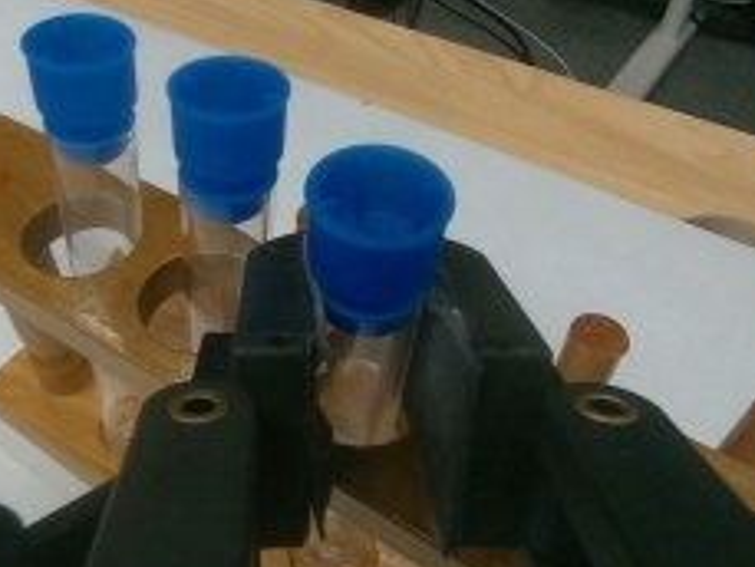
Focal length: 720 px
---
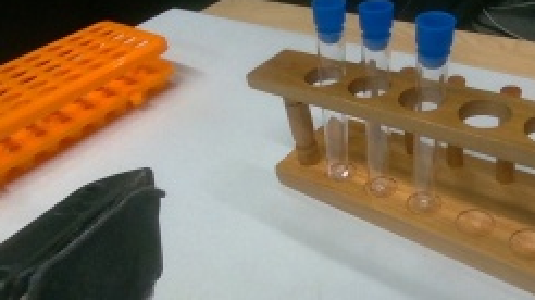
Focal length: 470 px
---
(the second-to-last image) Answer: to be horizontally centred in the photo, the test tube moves right.
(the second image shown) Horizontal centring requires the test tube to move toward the left.
